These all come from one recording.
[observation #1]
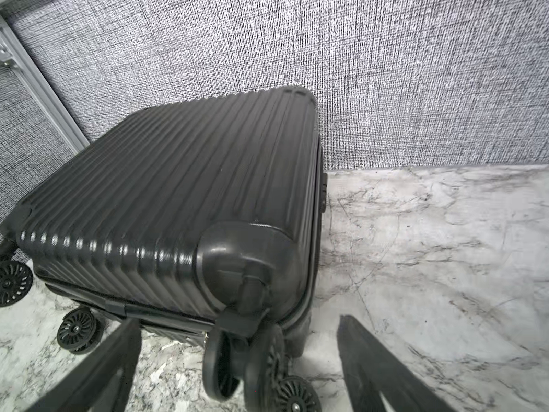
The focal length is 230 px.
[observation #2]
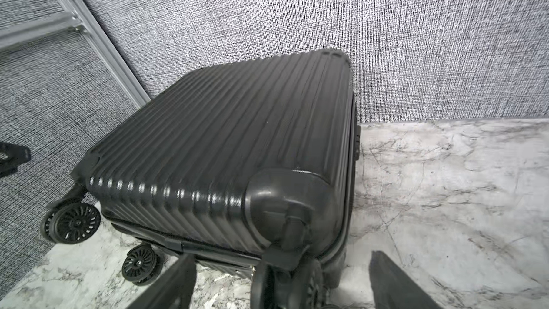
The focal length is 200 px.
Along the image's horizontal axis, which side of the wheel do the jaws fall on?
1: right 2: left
1: right
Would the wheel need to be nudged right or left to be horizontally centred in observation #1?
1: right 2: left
1: right
